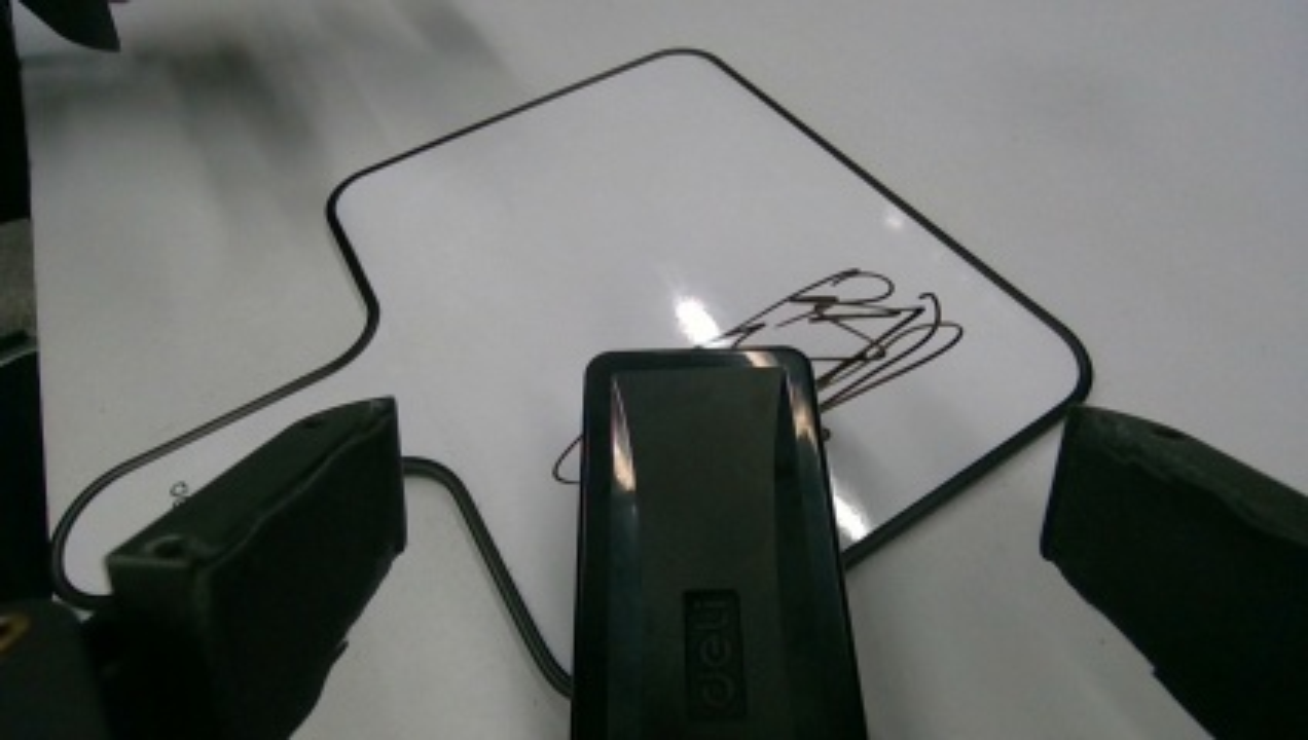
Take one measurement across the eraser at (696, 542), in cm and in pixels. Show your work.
Physical size: about 4.9 cm
Opposite edges: (578, 542), (837, 542)
Apparent size = 837 - 578 = 259 px
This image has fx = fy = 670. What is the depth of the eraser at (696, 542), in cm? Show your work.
Distance = focal length * physical size / apparent size = 670 * 4.9 / 259 = 12.7 cm
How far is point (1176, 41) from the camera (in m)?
0.265
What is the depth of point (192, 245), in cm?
23.7
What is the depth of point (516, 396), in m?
0.186
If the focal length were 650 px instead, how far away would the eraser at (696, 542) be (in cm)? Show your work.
Distance = focal length * physical size / apparent size = 650 * 4.9 / 259 = 12.3 cm
